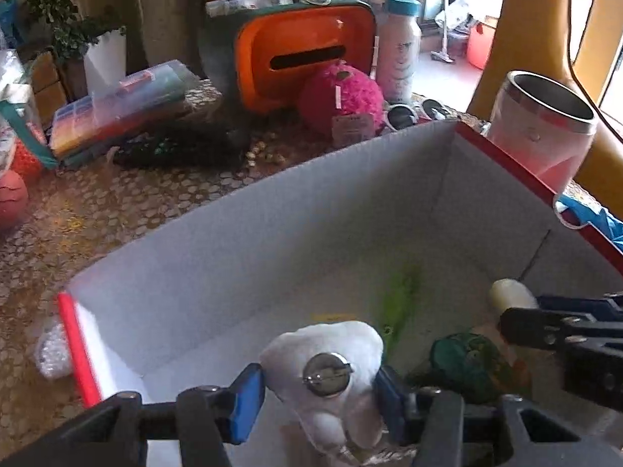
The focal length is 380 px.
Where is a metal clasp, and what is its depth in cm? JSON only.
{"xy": [326, 365], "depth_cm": 13.9}
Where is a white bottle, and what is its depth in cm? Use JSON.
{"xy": [399, 48], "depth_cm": 36.9}
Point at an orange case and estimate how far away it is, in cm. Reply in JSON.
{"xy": [300, 54], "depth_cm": 36.6}
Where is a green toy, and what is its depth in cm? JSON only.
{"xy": [399, 305], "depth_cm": 26.2}
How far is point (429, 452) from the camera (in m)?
0.069
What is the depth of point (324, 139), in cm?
39.9
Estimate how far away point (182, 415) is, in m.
0.084
